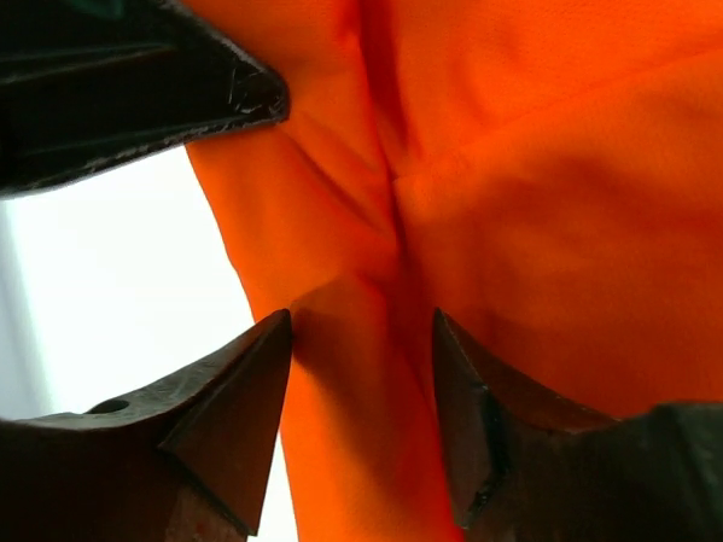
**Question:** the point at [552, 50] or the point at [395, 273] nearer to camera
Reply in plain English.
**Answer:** The point at [552, 50], I think.

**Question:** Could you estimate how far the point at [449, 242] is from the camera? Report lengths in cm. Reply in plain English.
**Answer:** That's 14.3 centimetres.

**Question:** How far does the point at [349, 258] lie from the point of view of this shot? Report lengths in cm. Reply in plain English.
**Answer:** Close to 14.6 centimetres.

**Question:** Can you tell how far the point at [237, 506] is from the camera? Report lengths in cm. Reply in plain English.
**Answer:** The point at [237, 506] sits about 9.6 centimetres away.

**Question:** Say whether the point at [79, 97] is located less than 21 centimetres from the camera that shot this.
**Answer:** Yes

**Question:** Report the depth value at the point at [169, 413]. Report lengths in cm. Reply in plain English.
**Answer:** The point at [169, 413] sits about 7.3 centimetres away.

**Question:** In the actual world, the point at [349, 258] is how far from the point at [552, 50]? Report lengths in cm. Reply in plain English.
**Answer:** Roughly 7.9 centimetres in a straight line.

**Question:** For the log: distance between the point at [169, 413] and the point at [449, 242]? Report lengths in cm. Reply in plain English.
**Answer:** Straight line: 9.4 centimetres.

